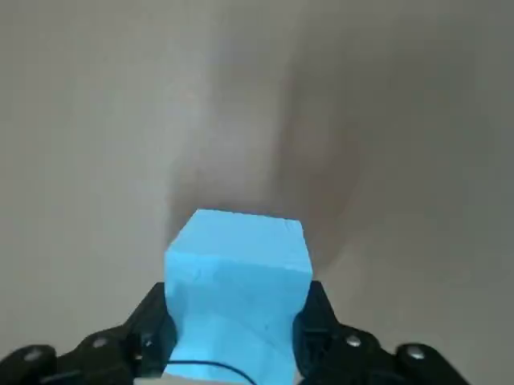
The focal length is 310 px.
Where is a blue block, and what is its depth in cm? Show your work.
Pixel: (238, 278)
Edges: (166, 287), (302, 305)
Apparent size = sqrt((302 - 166)**2 + (305 - 287)**2) = 137 px
Physical size ~ 5.3 cm
Depth = focal length * physical size / apparent size = 310 * 5.3 / 137 = 12.0 cm
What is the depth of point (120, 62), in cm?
15.9
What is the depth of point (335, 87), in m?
0.159
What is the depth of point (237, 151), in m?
0.170
